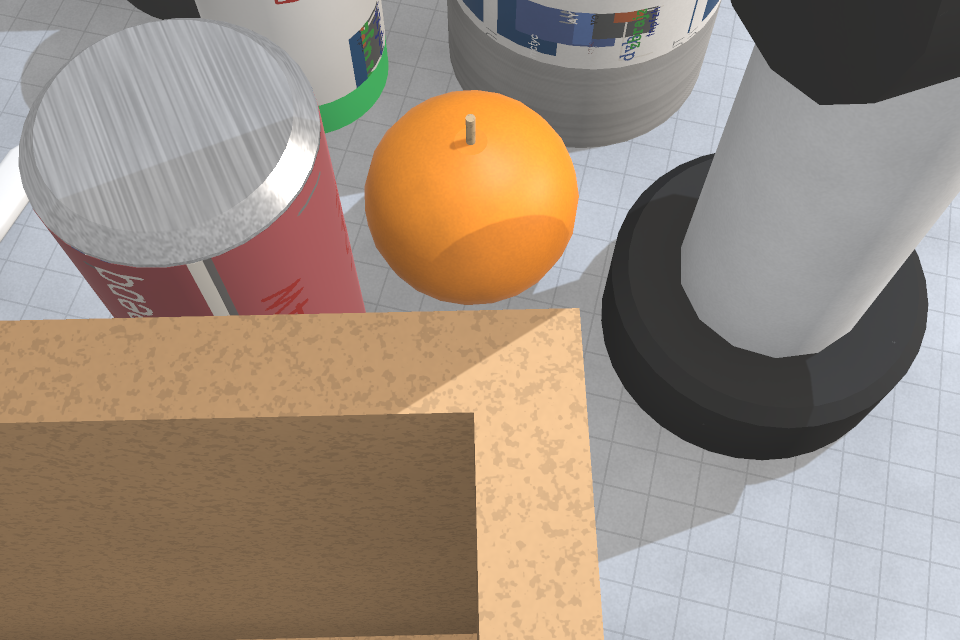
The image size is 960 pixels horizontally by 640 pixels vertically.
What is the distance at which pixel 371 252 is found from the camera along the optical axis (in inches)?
12.59

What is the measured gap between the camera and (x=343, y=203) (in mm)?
327

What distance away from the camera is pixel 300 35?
0.969 feet

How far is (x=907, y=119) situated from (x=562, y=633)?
116 millimetres

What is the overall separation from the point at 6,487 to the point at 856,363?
0.677 feet

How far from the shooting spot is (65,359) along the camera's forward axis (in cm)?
11.9

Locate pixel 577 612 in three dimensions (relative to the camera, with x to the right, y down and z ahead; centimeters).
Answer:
(1.0, 3.1, 10.7)

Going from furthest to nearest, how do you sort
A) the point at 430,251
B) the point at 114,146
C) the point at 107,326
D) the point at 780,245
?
the point at 430,251, the point at 780,245, the point at 114,146, the point at 107,326

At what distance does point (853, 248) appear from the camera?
214mm

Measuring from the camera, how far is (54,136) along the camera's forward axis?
0.579ft

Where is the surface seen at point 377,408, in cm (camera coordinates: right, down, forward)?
(-1.2, 1.0, 11.7)

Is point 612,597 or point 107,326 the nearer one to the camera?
point 107,326

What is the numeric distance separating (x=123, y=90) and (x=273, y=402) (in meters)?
0.090

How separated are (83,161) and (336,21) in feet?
0.458

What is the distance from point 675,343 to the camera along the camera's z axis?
10.56 inches

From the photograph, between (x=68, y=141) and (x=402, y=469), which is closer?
(x=402, y=469)

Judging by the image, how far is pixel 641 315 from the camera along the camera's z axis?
10.70 inches

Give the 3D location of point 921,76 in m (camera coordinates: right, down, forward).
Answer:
(0.061, -0.034, 0.141)

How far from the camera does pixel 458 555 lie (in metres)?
0.183

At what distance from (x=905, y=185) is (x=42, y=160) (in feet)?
0.512

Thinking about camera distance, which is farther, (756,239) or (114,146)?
(756,239)

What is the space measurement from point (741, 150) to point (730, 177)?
1.0 centimetres

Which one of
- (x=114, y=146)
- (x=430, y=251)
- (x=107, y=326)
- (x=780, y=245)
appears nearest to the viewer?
(x=107, y=326)
